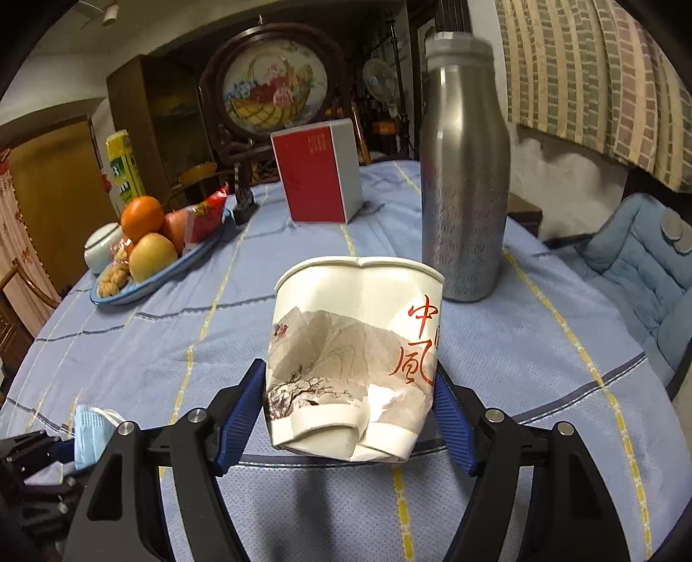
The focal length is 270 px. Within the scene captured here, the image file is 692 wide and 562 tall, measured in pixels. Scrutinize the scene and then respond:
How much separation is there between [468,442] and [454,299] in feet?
0.53

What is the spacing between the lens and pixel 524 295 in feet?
0.65

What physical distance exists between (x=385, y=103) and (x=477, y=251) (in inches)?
103.15

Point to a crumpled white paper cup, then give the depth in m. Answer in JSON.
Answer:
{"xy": [354, 336], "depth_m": 0.110}

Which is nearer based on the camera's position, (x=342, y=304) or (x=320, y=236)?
(x=342, y=304)

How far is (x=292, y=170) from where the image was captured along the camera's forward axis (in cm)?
33.7

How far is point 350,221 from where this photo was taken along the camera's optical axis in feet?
1.22

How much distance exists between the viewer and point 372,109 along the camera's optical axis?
2.58m

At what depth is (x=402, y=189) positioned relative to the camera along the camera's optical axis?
449 millimetres

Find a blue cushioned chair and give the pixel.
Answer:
(640, 268)

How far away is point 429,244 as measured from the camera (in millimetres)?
211

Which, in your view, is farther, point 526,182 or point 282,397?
point 526,182

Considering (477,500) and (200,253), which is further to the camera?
(200,253)

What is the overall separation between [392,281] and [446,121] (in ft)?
0.42

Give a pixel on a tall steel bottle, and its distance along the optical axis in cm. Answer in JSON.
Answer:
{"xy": [462, 194], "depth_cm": 16.6}

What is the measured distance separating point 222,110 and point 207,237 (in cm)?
24.2

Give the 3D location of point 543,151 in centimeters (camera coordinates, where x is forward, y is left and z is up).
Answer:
(80.7, -86.6, 63.8)

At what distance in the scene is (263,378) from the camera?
110mm

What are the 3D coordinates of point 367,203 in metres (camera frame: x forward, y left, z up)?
(0.412, -0.032, 0.148)

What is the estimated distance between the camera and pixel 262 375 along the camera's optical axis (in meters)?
0.11
